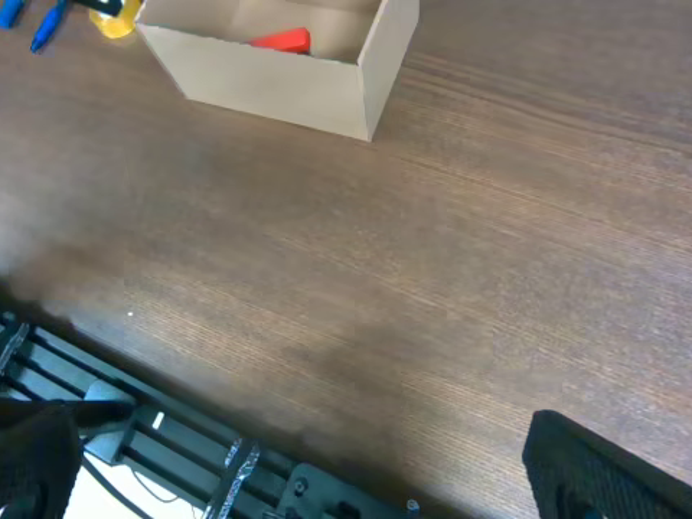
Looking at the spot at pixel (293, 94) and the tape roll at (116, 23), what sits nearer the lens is the spot at pixel (293, 94).
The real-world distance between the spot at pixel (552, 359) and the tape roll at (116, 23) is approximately 52.2 cm.
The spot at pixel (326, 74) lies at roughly 34.6 cm from the camera.
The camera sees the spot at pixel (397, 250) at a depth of 38.0 cm.
